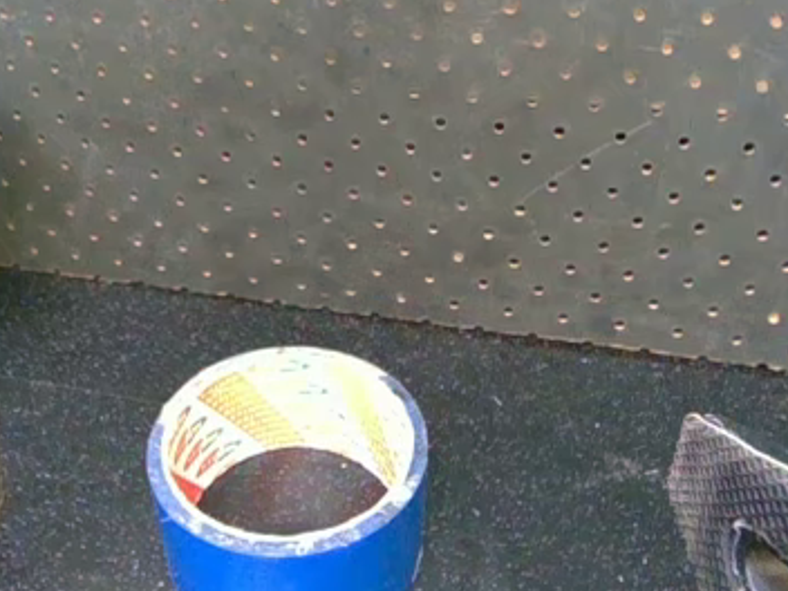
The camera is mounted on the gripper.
[request] Which side should I shove the blue tape from, left or right, so it slides out of the frame across the closer side edge?
[reply] Right.
[request] If objects were handed over in order from the top of the image to the bottom, which of the tape roll or the blue tape would be handed over first?
[reply] The tape roll.
[request] If a horizontal line sweeps up the photo from its bottom edge, which would it touch first, the blue tape or the tape roll?
[reply] The blue tape.
[request] If the left half of the photo were blacked out, could you still see the blue tape?
[reply] No.
